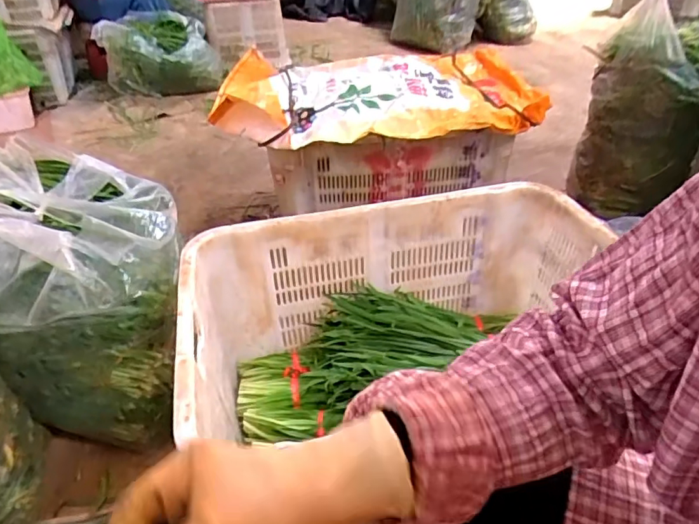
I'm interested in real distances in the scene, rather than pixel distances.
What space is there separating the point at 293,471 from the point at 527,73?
246.8cm

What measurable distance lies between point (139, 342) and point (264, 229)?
0.885 ft

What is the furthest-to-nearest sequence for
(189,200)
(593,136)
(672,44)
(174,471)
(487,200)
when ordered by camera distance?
(189,200) → (593,136) → (672,44) → (487,200) → (174,471)

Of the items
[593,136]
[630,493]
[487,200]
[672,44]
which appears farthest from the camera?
[593,136]

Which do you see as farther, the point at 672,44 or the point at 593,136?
the point at 593,136

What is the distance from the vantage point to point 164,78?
2.228 m

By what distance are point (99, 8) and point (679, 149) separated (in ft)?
8.020

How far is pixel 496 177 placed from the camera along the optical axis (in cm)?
129.1

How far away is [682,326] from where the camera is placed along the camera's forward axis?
269mm

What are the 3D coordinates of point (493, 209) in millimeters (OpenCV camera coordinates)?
(266, -97, 934)

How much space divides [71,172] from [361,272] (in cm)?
55.8

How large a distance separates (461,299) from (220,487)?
2.777 ft

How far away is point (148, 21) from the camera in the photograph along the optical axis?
229.2cm

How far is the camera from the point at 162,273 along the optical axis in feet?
2.660

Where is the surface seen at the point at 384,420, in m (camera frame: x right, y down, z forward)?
(0.021, 0.097, 0.309)

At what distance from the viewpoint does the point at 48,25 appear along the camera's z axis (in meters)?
2.111

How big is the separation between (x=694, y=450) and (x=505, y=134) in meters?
1.002

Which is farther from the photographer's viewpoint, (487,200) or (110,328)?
(487,200)

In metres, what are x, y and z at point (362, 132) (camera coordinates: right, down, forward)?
(0.029, -0.291, 1.138)

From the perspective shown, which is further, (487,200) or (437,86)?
(437,86)

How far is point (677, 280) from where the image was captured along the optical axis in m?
0.278

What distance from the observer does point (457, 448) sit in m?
0.300

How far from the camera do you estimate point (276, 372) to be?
3.110 ft
